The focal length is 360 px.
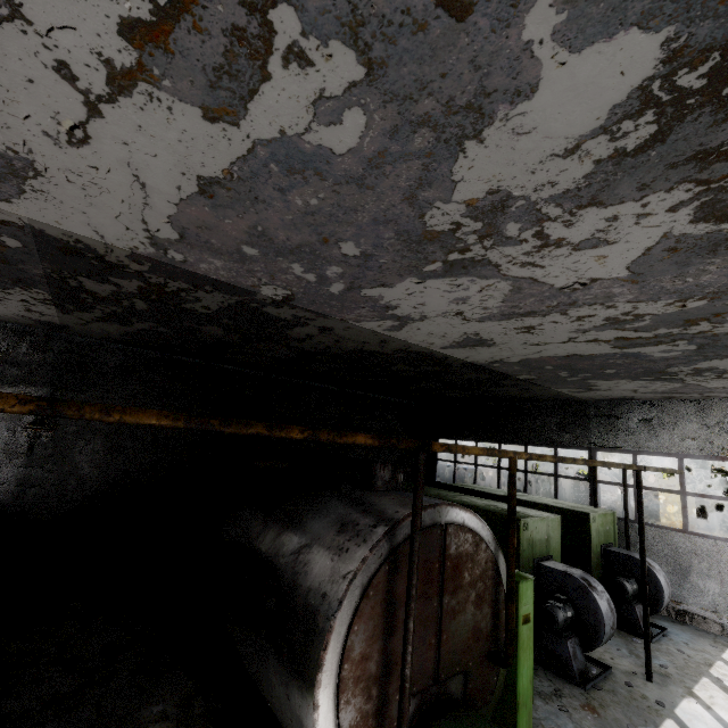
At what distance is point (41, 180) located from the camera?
3.97 metres

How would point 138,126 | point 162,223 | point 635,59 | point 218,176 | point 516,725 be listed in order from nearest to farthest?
point 635,59 → point 138,126 → point 218,176 → point 162,223 → point 516,725

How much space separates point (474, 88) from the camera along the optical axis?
2.48 meters

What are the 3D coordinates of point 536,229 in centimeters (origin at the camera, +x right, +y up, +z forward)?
(187, 146, 394)

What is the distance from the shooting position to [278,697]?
4.41 metres

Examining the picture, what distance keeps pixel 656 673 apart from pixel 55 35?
13.9 meters

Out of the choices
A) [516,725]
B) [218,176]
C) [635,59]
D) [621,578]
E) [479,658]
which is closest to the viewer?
[635,59]

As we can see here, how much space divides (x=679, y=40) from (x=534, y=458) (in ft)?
17.2

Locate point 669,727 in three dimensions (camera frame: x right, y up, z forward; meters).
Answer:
(5.50, -6.55, 6.56)

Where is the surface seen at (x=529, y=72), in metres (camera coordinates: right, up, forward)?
(1.06, 1.87, 2.34)

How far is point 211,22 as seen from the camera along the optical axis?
7.34ft

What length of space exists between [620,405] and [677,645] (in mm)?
7287

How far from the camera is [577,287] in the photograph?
16.9ft

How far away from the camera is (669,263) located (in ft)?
14.2

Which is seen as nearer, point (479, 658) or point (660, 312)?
point (479, 658)

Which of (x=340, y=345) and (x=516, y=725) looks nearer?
(x=516, y=725)

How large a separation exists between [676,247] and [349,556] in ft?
16.8

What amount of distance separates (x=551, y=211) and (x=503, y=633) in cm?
601

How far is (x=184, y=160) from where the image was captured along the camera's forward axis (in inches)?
136

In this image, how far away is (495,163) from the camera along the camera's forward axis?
3.10 m

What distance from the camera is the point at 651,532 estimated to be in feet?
40.2

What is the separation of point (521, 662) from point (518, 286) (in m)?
6.01

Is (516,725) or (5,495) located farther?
(5,495)
